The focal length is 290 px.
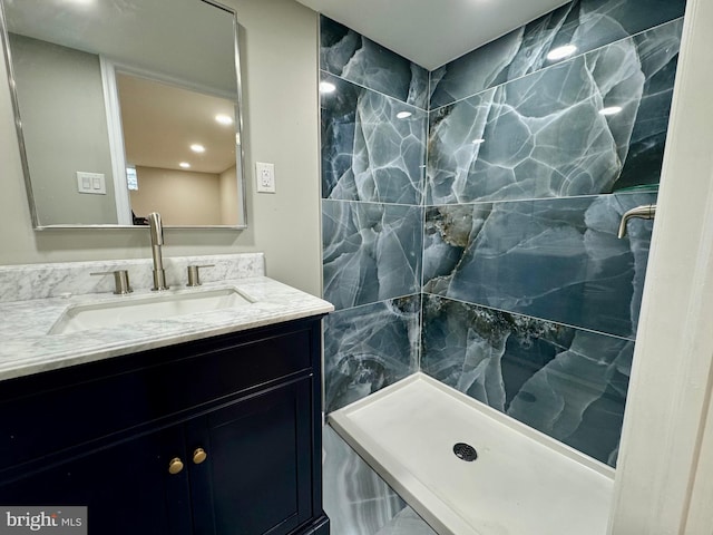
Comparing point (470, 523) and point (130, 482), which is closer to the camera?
point (130, 482)

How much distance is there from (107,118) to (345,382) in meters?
1.57

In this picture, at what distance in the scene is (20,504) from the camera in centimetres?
51

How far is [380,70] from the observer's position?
5.22 feet

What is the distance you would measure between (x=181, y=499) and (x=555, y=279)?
1591 millimetres

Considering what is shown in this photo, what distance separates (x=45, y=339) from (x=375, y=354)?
1498 millimetres

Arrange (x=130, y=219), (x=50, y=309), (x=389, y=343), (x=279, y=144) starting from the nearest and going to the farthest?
(x=50, y=309) < (x=130, y=219) < (x=279, y=144) < (x=389, y=343)

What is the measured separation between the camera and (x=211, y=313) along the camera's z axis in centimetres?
72

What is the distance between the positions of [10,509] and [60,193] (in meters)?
0.84

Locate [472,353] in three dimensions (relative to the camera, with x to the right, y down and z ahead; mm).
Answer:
(695, 515, 1731)

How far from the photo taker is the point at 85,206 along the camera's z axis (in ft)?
3.13

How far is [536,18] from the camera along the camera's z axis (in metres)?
1.35

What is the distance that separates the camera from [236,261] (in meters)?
1.20

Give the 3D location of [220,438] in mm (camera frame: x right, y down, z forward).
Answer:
(-336, 421, 714)

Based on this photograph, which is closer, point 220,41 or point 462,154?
point 220,41

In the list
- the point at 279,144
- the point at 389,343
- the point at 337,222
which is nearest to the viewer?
the point at 279,144

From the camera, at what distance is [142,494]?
629 mm

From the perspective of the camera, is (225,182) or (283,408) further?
(225,182)

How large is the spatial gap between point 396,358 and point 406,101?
1.60 meters

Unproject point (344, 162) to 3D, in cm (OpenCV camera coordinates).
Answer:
(-6, -55, 151)

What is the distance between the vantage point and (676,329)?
0.38 metres

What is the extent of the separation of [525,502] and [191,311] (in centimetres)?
149

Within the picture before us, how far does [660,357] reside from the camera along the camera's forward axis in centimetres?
40
